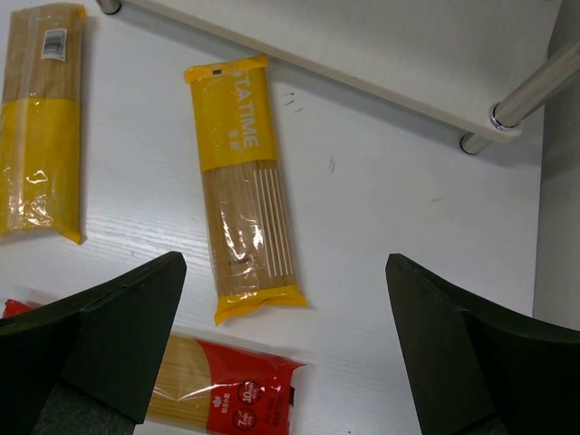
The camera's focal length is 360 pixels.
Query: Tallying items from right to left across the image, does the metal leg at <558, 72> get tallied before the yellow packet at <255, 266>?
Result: yes
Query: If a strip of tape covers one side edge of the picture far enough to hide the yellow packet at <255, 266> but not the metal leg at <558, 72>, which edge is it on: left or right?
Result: left
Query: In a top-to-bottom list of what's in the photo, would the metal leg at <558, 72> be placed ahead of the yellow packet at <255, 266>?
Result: yes
